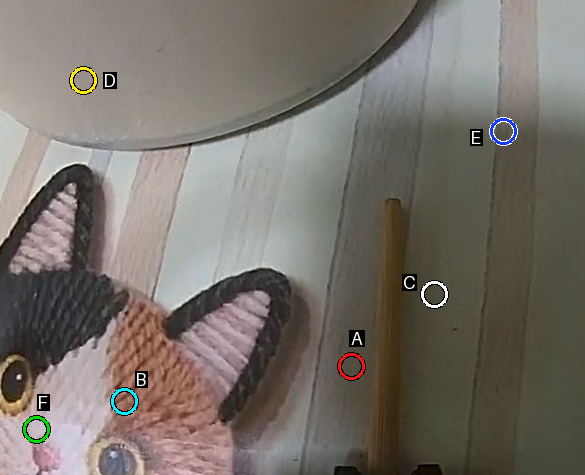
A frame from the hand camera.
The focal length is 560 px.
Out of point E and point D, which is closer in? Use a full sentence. Out of point E and point D, closest to the camera is point D.
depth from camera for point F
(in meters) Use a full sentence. Seen from the camera, point F lies at a depth of 0.135m.
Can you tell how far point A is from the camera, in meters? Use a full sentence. Seen from the camera, point A lies at a depth of 0.131m.
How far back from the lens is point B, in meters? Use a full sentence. Point B is at a depth of 0.134m.
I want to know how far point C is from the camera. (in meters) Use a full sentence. The depth of point C is 0.134m.
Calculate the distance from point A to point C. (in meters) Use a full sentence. The estimated distance from point C to point A is 0.027m.
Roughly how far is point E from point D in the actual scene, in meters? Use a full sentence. Measured in 3D, the distance from point E to point D is 0.110m.
